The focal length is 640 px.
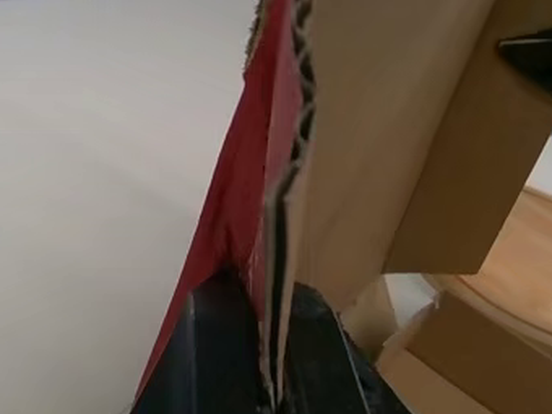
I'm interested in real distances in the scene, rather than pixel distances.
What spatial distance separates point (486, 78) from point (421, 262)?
0.095 metres

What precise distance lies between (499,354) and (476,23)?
17.0 centimetres

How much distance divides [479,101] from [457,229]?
0.203 feet

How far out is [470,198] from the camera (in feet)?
0.980

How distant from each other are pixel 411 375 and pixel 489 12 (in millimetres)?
186

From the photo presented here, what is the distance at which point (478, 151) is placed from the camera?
11.31 inches

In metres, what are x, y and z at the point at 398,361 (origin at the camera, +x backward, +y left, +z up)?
(-0.355, -0.065, -0.083)

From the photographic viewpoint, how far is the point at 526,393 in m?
0.335

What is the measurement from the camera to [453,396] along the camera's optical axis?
0.346m

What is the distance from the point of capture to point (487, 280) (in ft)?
1.441

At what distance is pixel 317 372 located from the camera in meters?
0.069

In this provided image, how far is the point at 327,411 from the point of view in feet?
0.212

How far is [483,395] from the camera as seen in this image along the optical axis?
34.6 cm

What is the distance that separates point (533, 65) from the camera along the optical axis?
26.7cm

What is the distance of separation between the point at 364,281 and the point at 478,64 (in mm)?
108

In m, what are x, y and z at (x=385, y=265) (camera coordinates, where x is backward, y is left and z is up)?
(-0.326, -0.053, -0.029)

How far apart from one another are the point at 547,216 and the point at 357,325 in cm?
27.3

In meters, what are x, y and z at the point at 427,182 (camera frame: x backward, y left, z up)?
(-0.299, -0.066, 0.011)
